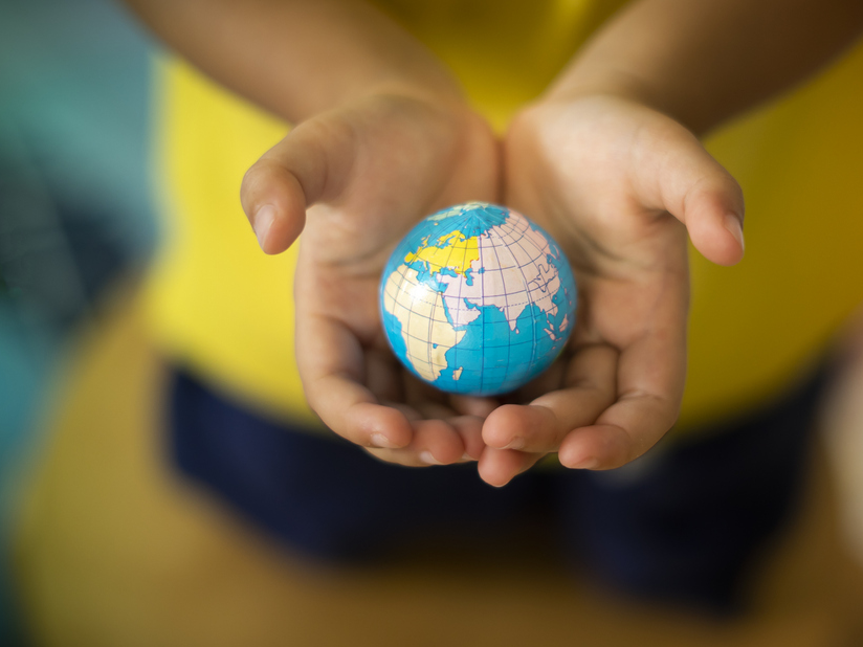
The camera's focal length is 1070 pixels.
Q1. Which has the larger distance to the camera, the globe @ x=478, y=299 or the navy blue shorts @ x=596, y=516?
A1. The navy blue shorts.

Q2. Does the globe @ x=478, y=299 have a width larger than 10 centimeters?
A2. Nope.

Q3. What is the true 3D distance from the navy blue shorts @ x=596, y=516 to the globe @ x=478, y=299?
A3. 170 millimeters.

